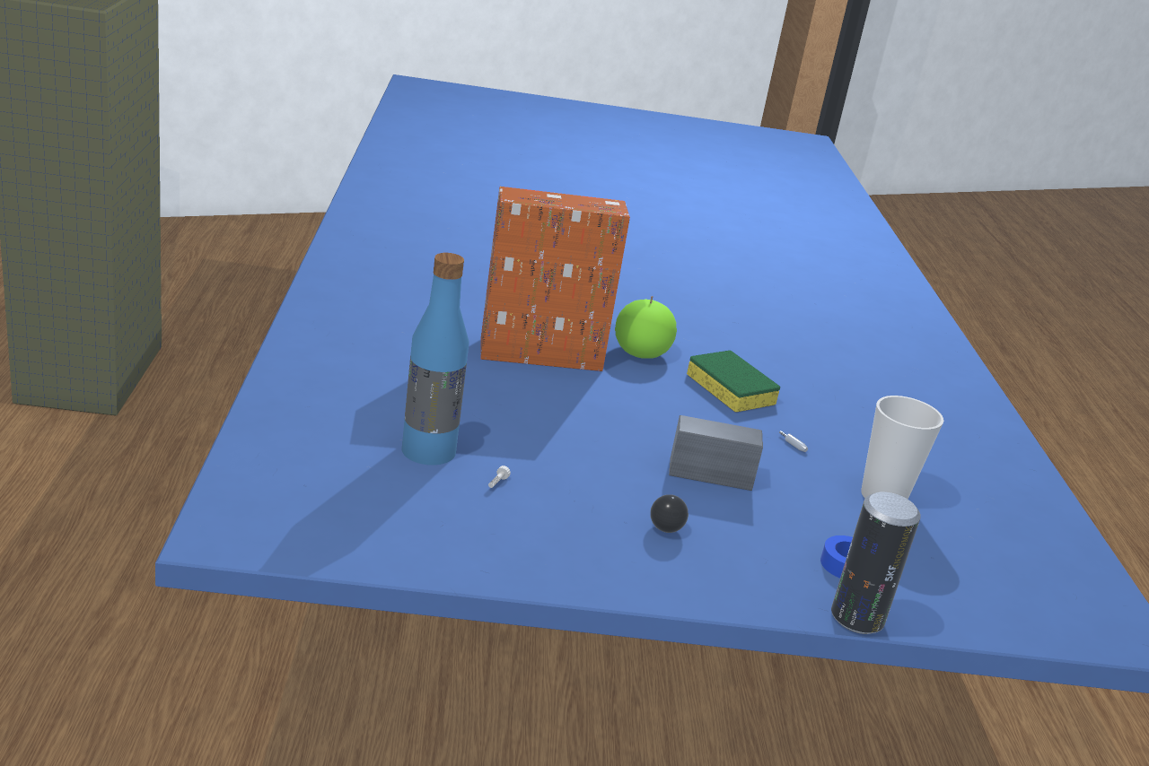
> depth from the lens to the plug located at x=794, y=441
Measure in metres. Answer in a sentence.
From the look of it, the plug located at x=794, y=441 is 1.48 meters from the camera.
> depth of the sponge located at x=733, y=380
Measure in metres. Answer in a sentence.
From the look of it, the sponge located at x=733, y=380 is 1.56 meters from the camera.
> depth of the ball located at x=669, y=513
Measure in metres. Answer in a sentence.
From the look of it, the ball located at x=669, y=513 is 1.26 meters from the camera.
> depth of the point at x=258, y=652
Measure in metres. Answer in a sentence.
From the look of it, the point at x=258, y=652 is 2.00 meters from the camera.
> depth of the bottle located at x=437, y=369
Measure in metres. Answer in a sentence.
From the look of it, the bottle located at x=437, y=369 is 1.28 meters from the camera.
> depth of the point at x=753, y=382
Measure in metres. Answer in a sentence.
From the look of it, the point at x=753, y=382 is 1.56 meters from the camera.
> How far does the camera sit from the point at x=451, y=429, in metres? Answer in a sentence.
The distance from the camera to the point at x=451, y=429 comes out to 1.32 meters.
